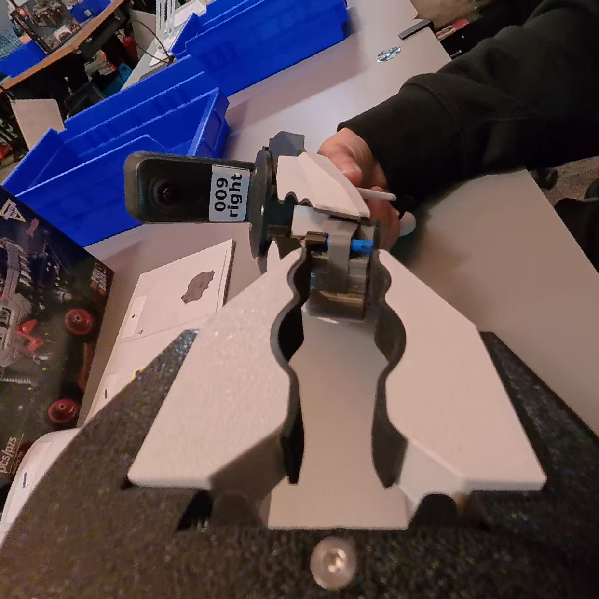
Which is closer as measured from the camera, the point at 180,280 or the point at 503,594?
the point at 503,594

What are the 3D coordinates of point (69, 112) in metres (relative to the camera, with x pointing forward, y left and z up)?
(2.892, 1.589, 1.319)

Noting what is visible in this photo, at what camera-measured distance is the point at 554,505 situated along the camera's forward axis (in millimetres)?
57

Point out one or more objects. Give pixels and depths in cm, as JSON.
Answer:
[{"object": "open instruction booklet", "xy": [185, 289], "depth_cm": 41.3}, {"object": "grey table", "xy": [501, 284], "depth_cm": 24.9}, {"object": "blue pin", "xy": [358, 245], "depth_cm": 14.3}, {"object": "black sleeve", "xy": [576, 84], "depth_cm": 26.5}]

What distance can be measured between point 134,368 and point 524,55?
41.3cm

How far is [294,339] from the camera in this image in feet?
0.355

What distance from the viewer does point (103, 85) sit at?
359.4cm

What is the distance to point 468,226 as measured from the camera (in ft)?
0.954

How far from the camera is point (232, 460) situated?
0.222 feet

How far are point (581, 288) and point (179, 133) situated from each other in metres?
0.609

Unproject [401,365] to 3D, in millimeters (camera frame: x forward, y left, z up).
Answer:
(84, -23, -14)

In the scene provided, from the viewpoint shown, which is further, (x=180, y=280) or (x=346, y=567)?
(x=180, y=280)

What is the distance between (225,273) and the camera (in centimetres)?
39.3

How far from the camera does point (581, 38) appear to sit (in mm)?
259

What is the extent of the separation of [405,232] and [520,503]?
10.30 inches

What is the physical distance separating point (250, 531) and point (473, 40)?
1203 mm

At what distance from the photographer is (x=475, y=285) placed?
258 millimetres
